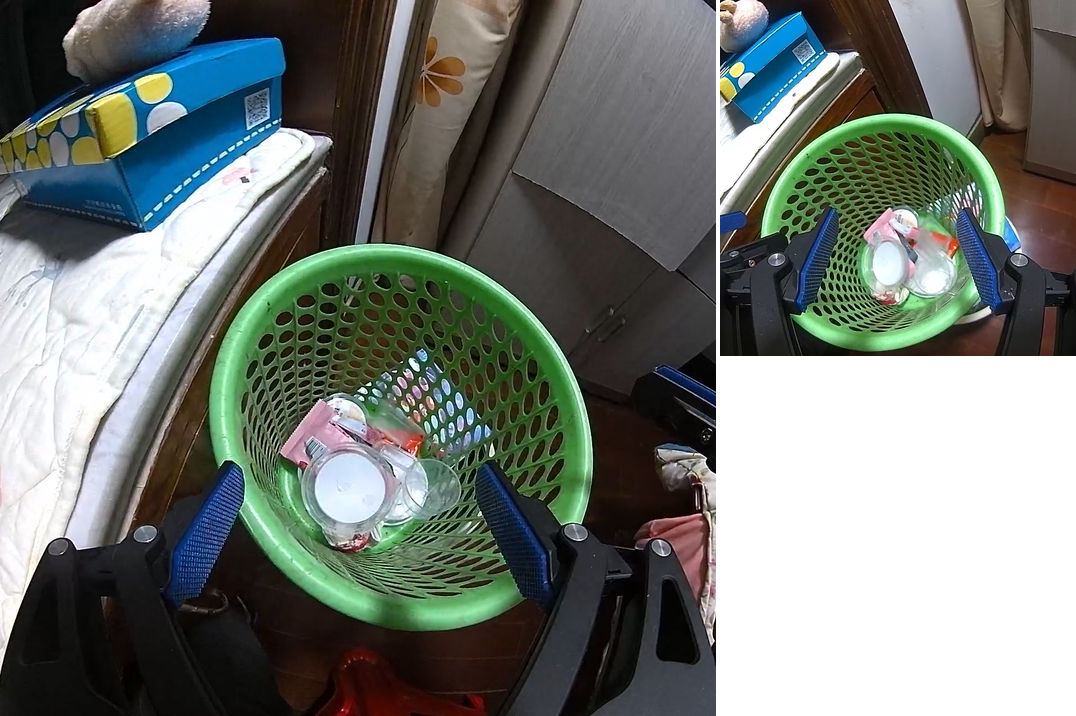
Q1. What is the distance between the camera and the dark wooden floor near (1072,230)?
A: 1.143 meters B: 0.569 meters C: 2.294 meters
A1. B: 0.569 meters

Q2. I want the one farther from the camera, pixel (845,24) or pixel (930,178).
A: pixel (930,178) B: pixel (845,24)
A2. A: pixel (930,178)

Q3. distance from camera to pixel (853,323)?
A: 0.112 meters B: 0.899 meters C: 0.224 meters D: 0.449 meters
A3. C: 0.224 meters

